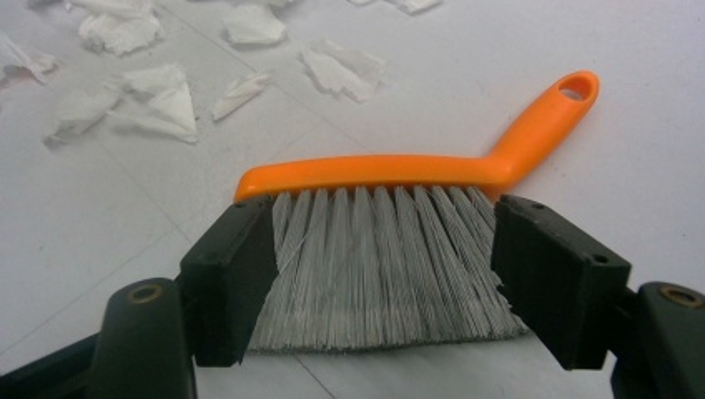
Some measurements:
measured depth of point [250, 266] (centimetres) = 8.0
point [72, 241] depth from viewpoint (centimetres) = 15.1
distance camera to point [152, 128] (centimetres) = 18.6
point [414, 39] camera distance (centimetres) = 23.8
